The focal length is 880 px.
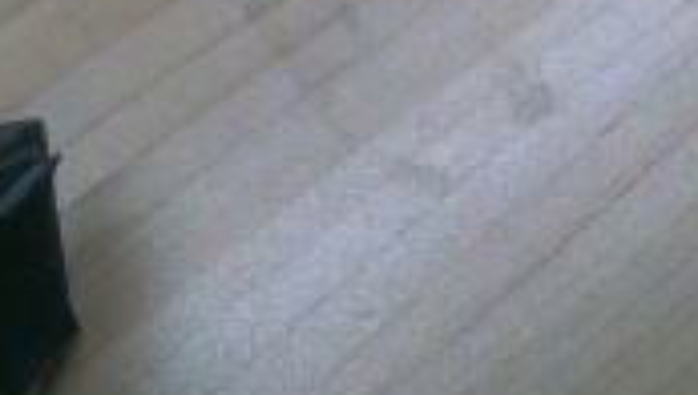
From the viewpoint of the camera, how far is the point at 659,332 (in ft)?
0.322

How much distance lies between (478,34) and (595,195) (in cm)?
2.5

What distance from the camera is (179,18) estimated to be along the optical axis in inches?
4.38

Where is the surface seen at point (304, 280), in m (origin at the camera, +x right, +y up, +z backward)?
(-0.005, -0.009, -0.102)

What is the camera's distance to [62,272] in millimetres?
89

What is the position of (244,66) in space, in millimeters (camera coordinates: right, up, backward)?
(-13, 16, -109)

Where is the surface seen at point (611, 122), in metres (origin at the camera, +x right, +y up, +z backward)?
(0.032, 0.009, -0.104)

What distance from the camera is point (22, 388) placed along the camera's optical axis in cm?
8.3

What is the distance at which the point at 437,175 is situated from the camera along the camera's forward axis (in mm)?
104

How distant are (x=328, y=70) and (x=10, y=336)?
0.157ft

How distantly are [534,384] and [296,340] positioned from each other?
2.7 cm

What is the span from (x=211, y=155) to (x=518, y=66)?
39 millimetres

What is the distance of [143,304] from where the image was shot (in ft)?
0.336

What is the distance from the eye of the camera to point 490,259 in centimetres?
10.1

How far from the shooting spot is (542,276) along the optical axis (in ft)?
0.329

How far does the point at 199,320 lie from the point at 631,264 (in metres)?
0.049

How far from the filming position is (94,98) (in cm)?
10.9
